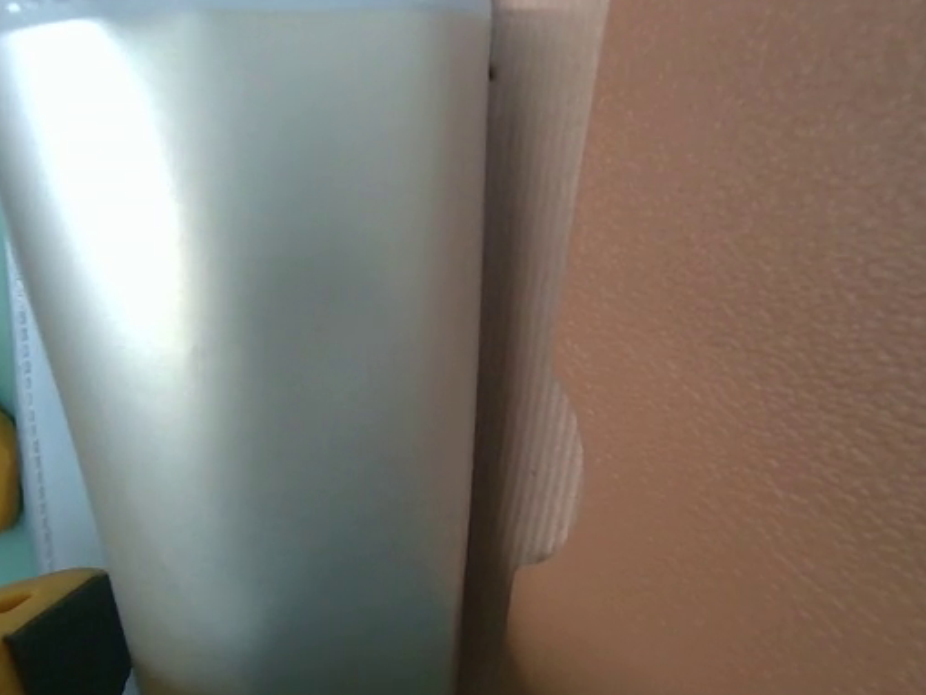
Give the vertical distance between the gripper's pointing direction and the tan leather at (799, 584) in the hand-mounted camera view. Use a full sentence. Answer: In the gripper's frame, the tan leather at (799, 584) sits relative to its pointing line, up or down, at 1.1 inches up.
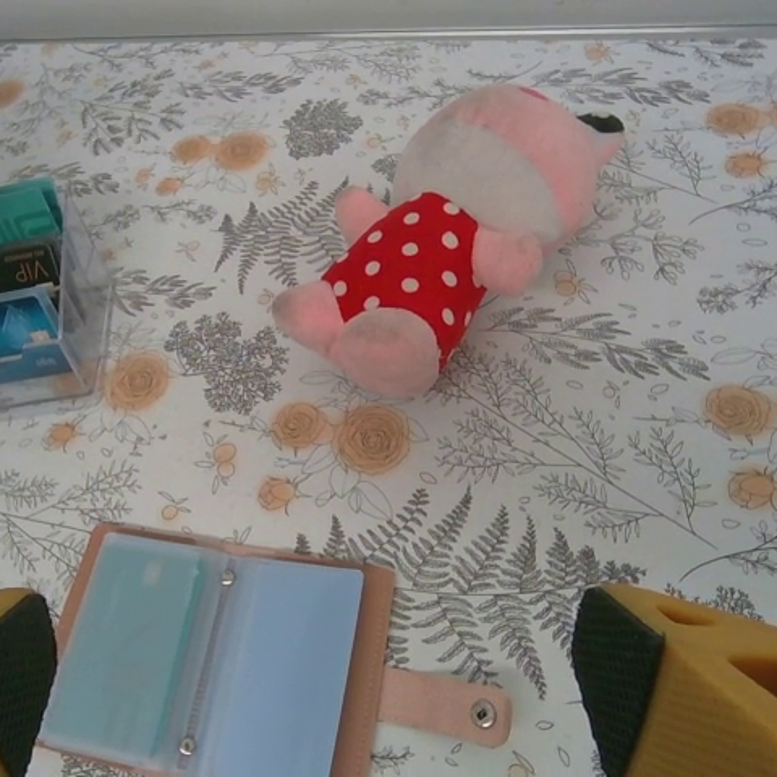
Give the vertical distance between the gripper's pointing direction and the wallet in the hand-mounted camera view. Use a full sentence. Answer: In the gripper's frame, the wallet sits relative to its pointing line, up or down, at 6.6 inches down.
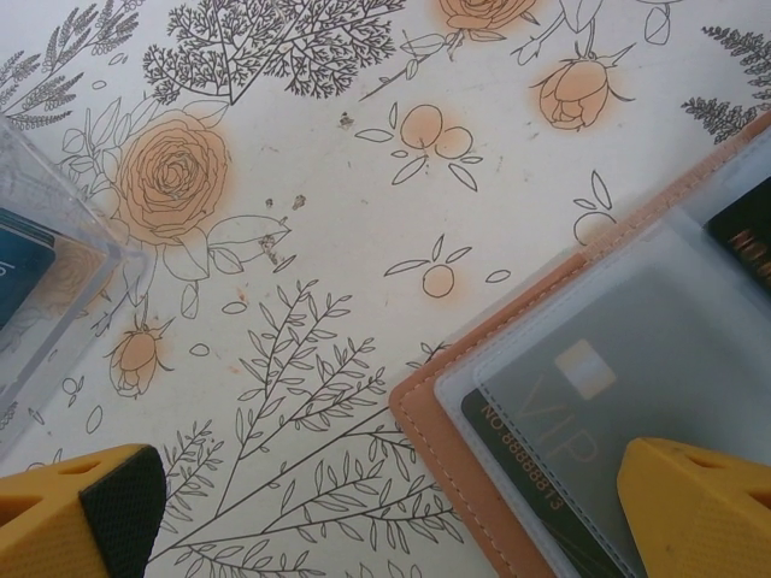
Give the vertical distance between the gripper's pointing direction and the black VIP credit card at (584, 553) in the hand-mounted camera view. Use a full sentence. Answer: In the gripper's frame, the black VIP credit card at (584, 553) sits relative to its pointing line, up or down, at 0.7 inches down.
